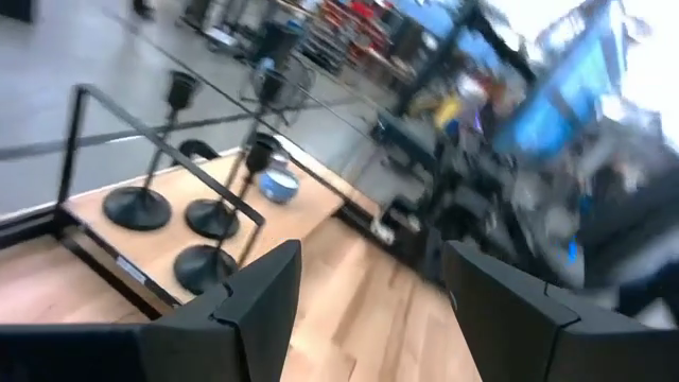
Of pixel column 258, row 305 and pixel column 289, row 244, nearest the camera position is pixel column 258, row 305.
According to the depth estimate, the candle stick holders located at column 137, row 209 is 434 millimeters from the camera.
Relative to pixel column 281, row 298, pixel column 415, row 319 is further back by 620 millimeters.
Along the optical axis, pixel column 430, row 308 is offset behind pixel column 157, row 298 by 376 millimeters.
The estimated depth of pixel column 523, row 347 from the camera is 67 millimeters.
